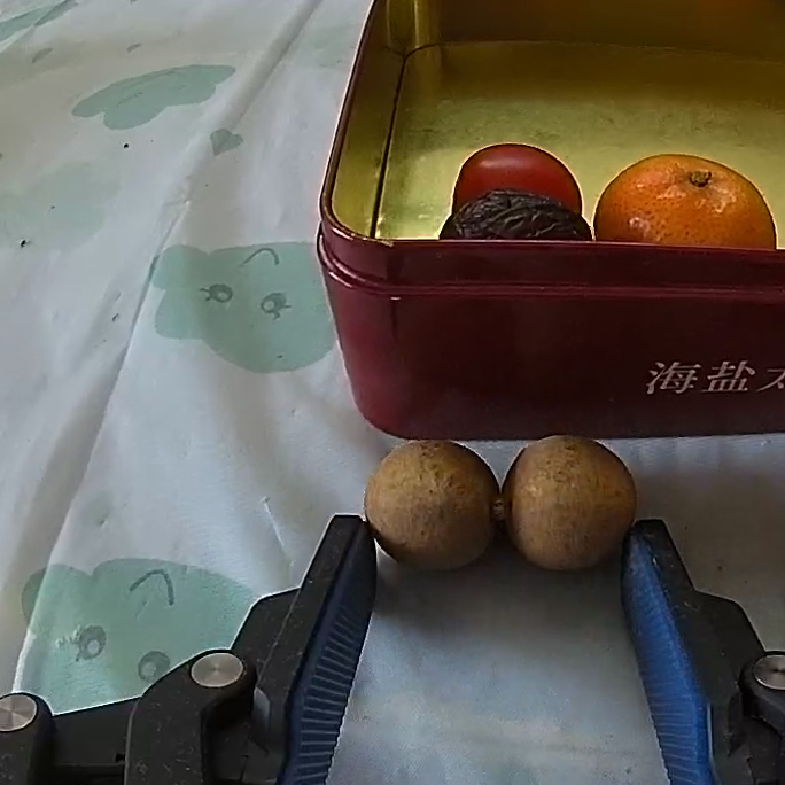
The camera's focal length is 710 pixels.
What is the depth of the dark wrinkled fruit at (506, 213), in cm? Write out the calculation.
True span ≈ 2.5 cm
Edges: (454, 213), (579, 215)
Span in the image = sqrt((579 - 454)^2 + (215 - 213)^2) = 125 px
Depth = focal length * true span / span in the image = 710 * 2.5 / 125 = 14.2 cm
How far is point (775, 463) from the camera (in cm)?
14.2
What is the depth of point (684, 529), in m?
0.132
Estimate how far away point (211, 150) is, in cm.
21.2
